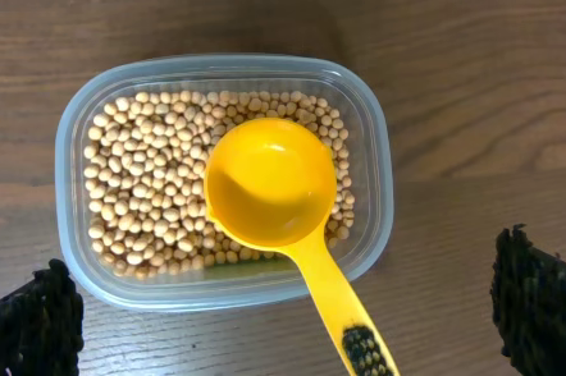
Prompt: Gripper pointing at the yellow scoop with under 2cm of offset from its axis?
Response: no

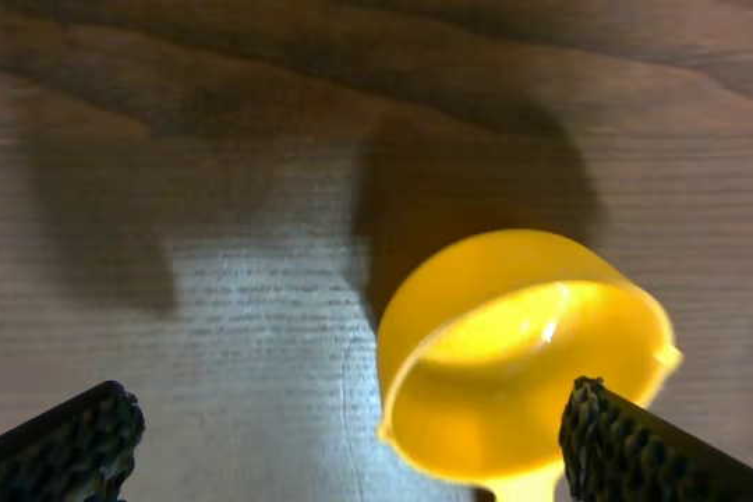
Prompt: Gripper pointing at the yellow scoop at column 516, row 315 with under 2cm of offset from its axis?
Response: no

